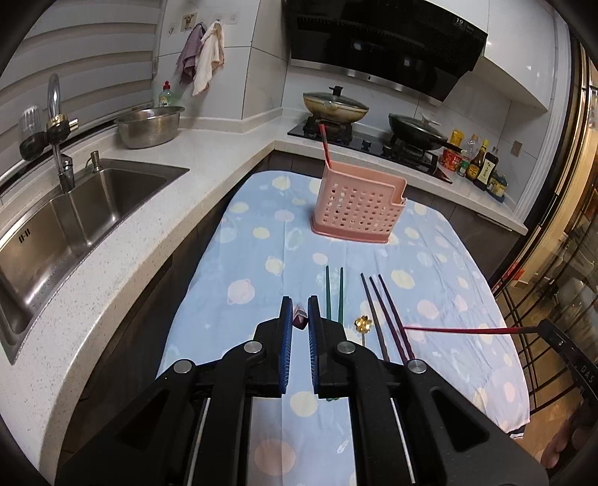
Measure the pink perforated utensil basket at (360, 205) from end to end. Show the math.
True size ≈ 15.8 cm
Opposite edges: (351, 240), (368, 168)
Apparent size = √((368 − 351)² + (240 − 168)²) = 74 px
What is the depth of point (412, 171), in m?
0.82
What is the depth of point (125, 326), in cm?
23.6
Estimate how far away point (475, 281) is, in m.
0.46
